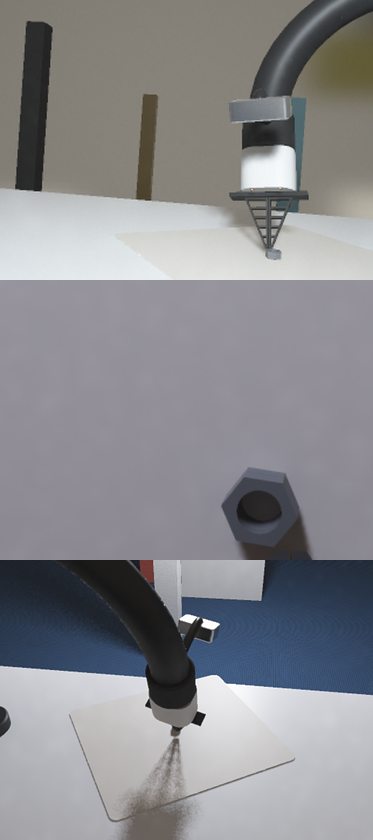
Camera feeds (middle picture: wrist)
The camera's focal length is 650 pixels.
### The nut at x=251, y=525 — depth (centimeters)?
16.0

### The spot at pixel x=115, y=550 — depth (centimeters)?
17.5

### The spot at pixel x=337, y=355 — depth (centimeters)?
15.1

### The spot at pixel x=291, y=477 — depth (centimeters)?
16.0

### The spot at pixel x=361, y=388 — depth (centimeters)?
15.1

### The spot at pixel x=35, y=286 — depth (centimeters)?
16.4

